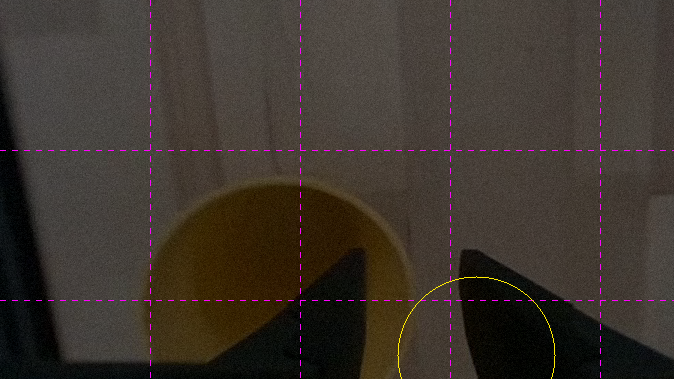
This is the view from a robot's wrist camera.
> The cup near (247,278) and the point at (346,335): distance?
~12.4 centimeters.
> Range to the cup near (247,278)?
~19.7 centimeters.
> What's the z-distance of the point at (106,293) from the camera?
~23.6 centimeters.
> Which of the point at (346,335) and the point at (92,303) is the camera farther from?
The point at (92,303).
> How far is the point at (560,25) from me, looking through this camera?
~22.4 centimeters.
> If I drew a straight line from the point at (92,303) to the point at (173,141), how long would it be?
~9.5 centimeters.
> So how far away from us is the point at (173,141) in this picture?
~22.5 centimeters.
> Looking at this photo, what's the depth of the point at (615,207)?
~24.2 centimeters.
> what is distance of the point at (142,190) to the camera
~22.8 centimeters.
